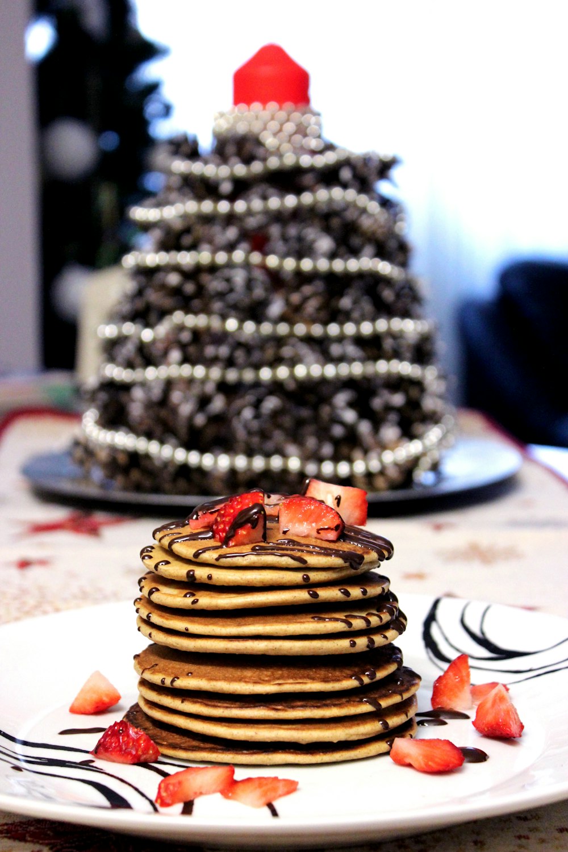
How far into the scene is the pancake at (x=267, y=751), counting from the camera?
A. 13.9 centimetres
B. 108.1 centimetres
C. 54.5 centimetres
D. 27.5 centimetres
C
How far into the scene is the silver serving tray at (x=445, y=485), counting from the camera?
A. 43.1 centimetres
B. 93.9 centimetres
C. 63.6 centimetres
B
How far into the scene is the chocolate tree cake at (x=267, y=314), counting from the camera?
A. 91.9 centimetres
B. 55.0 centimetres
A
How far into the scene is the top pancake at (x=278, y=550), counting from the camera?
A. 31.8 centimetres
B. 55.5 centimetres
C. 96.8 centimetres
B
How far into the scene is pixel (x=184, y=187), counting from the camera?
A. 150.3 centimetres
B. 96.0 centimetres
B
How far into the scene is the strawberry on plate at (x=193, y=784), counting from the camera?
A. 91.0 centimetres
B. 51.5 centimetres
B
